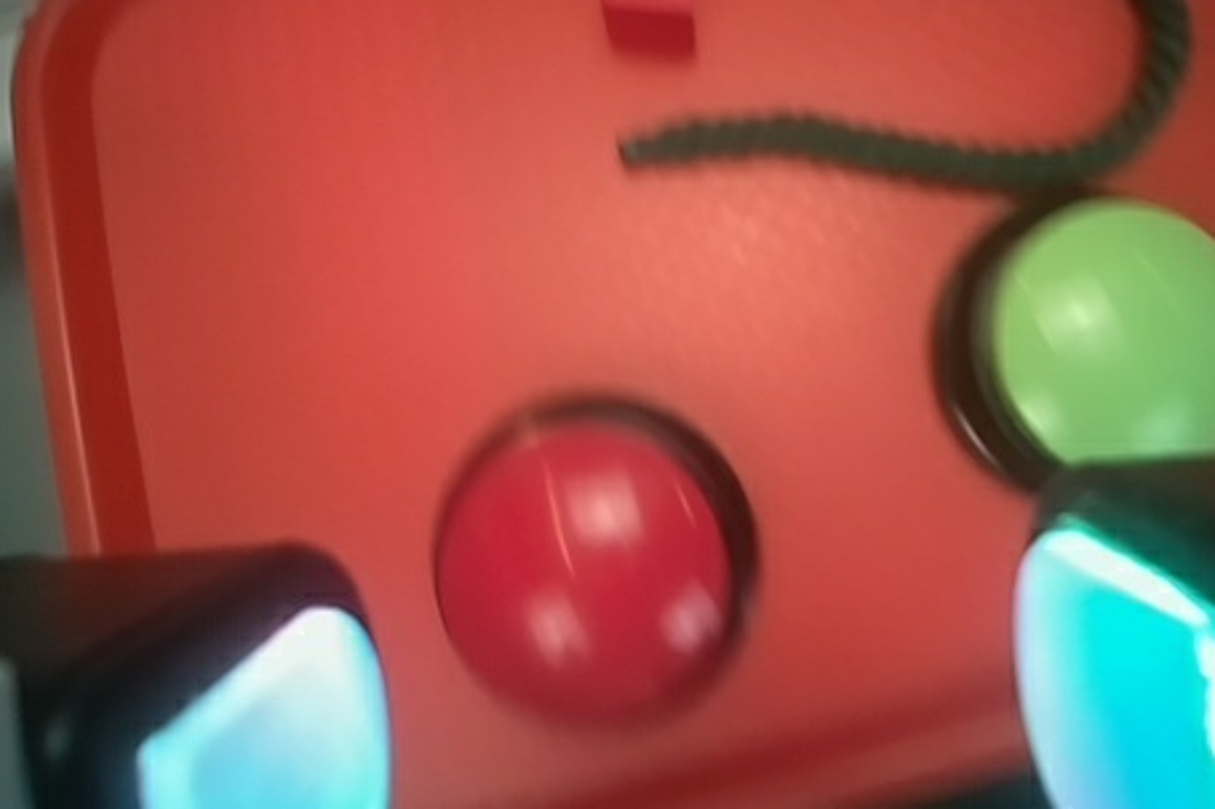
(1) Compared with the glossy red dome button at pixel (596,532), which side edge of the frame is the pale green button at pixel (1122,327) closer to, right or left?
Solution: right
(2) Suppose a fan blew on the pale green button at pixel (1122,327) from the side that faces away from the centre of the picture. Which way would it get pushed, right or left?
Solution: left
(3) To drag the red tray at pixel (340,225) toward the middle of the image, which side of it do you hold, right or left?
Solution: right
